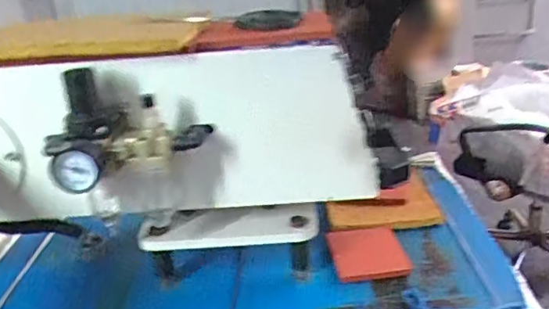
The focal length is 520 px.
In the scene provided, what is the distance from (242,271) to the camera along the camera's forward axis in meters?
0.564

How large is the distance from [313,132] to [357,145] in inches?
2.05

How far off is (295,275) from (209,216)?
11.6 centimetres

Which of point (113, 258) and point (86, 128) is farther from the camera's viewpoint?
point (113, 258)

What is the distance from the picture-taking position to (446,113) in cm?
202.4

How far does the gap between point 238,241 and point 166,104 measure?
6.19 inches

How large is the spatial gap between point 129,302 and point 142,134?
197 mm

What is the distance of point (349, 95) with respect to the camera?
483 millimetres

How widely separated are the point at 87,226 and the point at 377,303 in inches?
14.05

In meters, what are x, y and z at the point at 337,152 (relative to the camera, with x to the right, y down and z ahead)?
(0.065, -0.002, 0.538)

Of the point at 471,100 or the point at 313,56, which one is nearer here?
the point at 313,56

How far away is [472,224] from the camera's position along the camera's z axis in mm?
650

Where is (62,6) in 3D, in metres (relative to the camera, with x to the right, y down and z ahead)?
(-0.619, -0.431, 1.525)

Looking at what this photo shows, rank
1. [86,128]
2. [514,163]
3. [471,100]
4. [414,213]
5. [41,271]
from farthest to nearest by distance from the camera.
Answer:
[471,100] > [514,163] > [414,213] > [41,271] > [86,128]

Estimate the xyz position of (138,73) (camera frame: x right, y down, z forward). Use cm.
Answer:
(-12.8, -7.6, 48.9)

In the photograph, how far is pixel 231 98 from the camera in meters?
0.492

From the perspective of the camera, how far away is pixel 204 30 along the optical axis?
524 millimetres

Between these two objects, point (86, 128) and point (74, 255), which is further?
point (74, 255)

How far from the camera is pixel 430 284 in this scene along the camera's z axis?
1.794 feet

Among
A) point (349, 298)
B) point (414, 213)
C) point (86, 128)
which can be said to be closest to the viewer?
point (86, 128)

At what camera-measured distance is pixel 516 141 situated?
1.695 meters

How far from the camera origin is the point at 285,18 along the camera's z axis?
1.754ft

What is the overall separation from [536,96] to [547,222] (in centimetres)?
56.1
